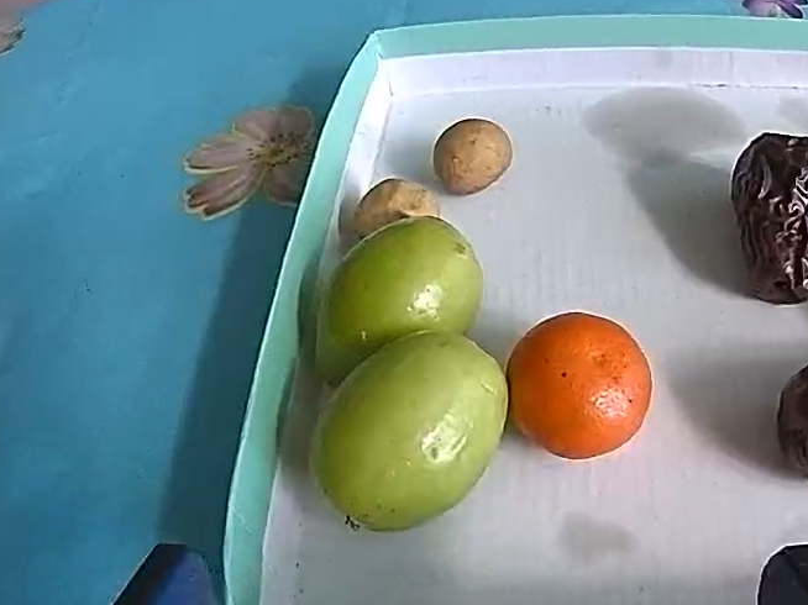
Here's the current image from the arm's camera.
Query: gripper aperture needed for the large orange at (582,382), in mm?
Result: 34
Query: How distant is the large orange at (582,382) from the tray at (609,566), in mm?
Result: 45
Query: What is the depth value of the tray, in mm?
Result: 175
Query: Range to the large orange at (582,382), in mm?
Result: 173
